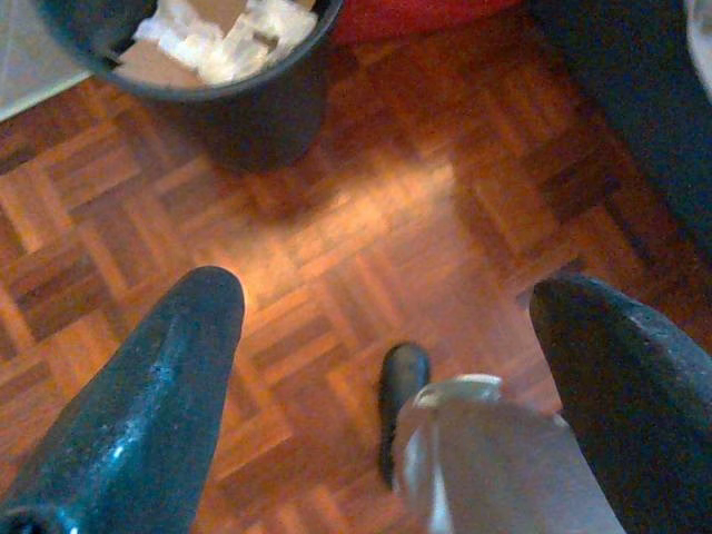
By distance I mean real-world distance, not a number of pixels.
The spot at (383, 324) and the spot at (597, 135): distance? The spot at (383, 324) and the spot at (597, 135) are 445 mm apart.
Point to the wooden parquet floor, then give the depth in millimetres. (368, 213), 651 mm
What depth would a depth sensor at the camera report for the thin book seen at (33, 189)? This photo doesn't show any thin book.
